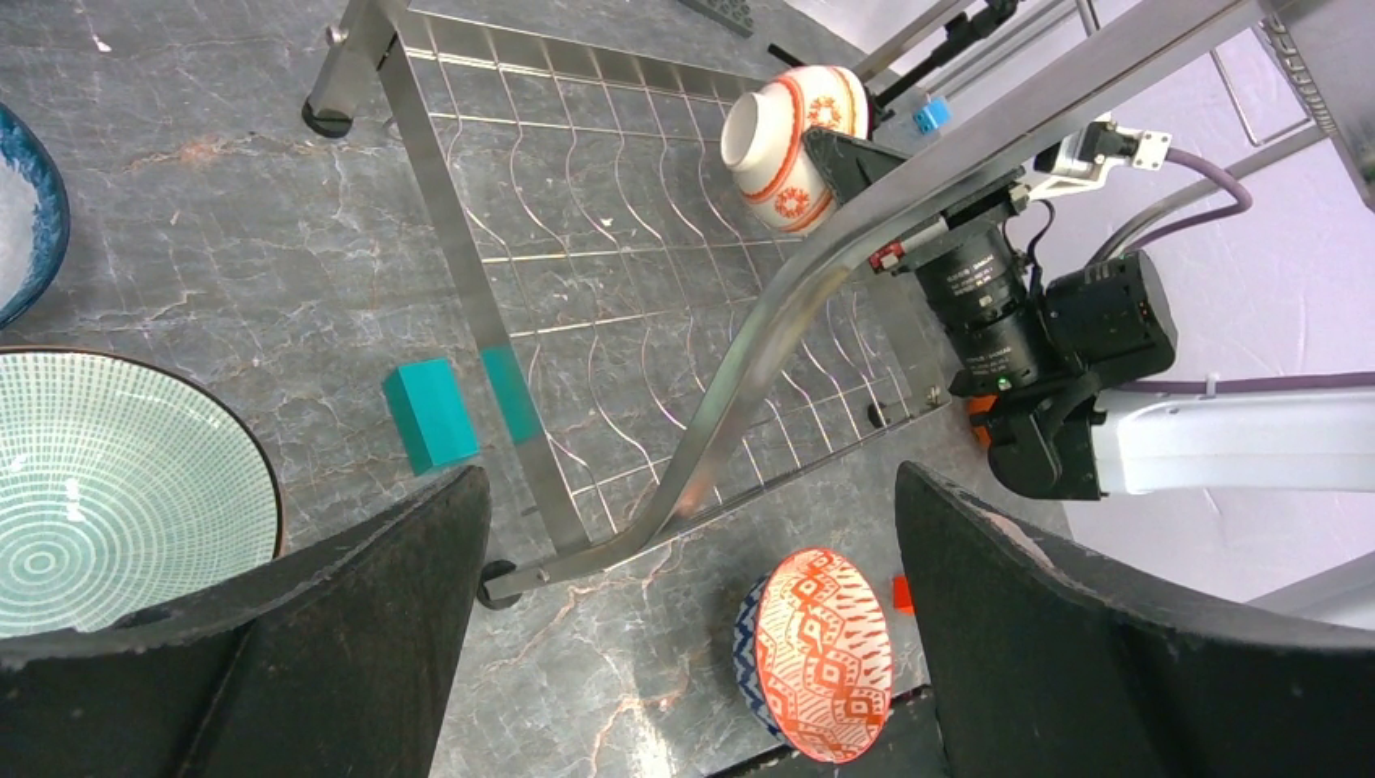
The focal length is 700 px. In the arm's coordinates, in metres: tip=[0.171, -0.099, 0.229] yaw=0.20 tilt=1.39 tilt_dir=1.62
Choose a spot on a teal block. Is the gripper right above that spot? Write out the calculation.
Teal block: at (427, 409)
Where the gripper would land: (369, 609)
Gap right in the image ~ 0.003 m
Gap up in the image ~ 0.088 m
Image right, in the arm's axes = (cos(yaw), sin(yaw)) = (cos(0.20), sin(0.20)) = (0.980, 0.199)
Image up, in the arm's axes = (-sin(yaw), cos(yaw)) = (-0.199, 0.980)
Move = gap right * image right + gap up * image up = 0.003 * (0.980, 0.199) + 0.088 * (-0.199, 0.980) = (-0.015, 0.087) m
New position = tip + move = (0.171, -0.099) + (-0.015, 0.087) = (0.156, -0.012) m
Length of the move = sqrt((-0.015)**2 + 0.087**2) = 0.088 m
Lined up (within 0.02 m)? 0.088 >= 0.02, so no
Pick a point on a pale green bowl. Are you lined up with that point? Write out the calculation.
Pale green bowl: at (140, 498)
Where the gripper would land: (369, 609)
Gap right in the image ~ -0.092 m
Gap up in the image ~ 0.025 m
Image right, in the arm's axes = (cos(yaw), sin(yaw)) = (cos(0.20), sin(0.20)) = (0.980, 0.199)
Image up, in the arm's axes = (-sin(yaw), cos(yaw)) = (-0.199, 0.980)
Move = gap right * image right + gap up * image up = -0.092 * (0.980, 0.199) + 0.025 * (-0.199, 0.980) = (-0.095, 0.006) m
New position = tip + move = (0.171, -0.099) + (-0.095, 0.006) = (0.076, -0.093) m
Length of the move = sqrt((-0.095)**2 + 0.006**2) = 0.095 m
Lined up (within 0.02 m)? 0.095 >= 0.02, so no
